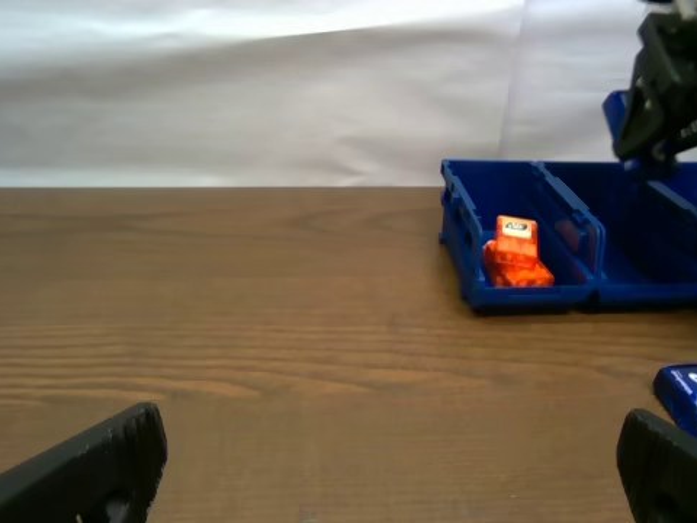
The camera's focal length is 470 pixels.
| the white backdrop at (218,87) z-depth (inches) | 22 |
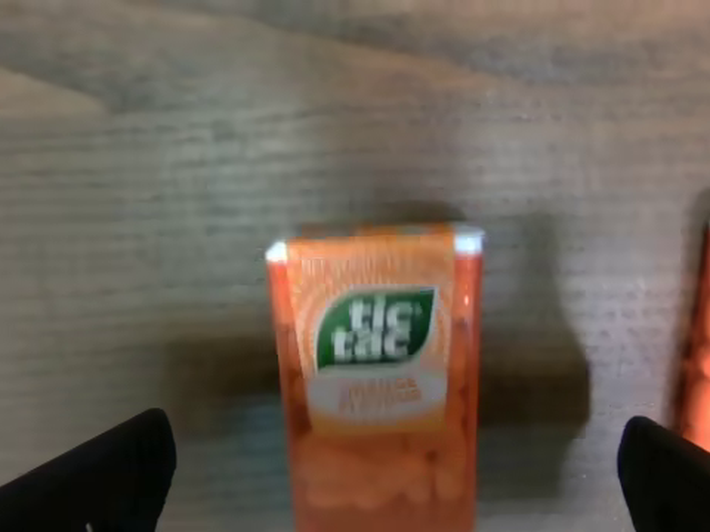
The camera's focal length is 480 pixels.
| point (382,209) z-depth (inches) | 4 |
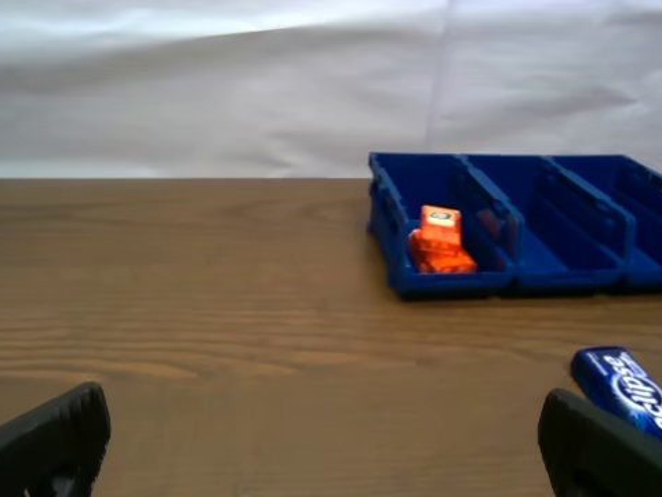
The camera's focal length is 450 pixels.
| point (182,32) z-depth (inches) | 20 |
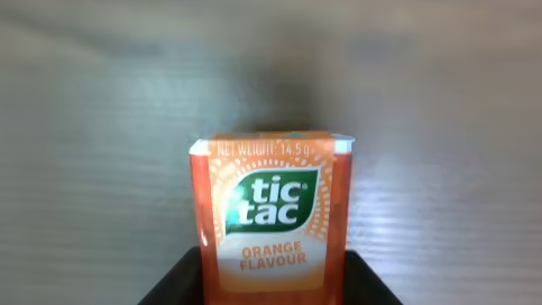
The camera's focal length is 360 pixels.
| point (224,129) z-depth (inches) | 5 |
